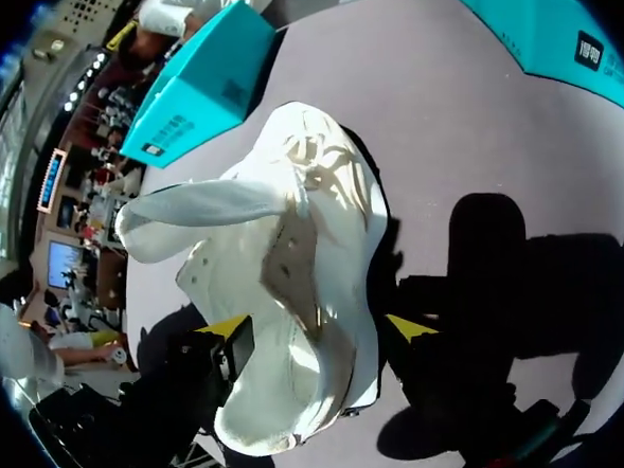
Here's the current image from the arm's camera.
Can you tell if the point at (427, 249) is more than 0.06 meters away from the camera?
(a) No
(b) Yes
b
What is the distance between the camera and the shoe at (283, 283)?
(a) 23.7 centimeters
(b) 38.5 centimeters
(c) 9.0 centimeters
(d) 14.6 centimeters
c
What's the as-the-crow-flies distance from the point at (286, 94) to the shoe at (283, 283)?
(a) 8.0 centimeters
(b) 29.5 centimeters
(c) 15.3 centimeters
b
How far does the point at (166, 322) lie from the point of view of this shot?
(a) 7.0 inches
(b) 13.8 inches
b
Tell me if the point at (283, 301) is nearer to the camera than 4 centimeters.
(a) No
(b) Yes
a
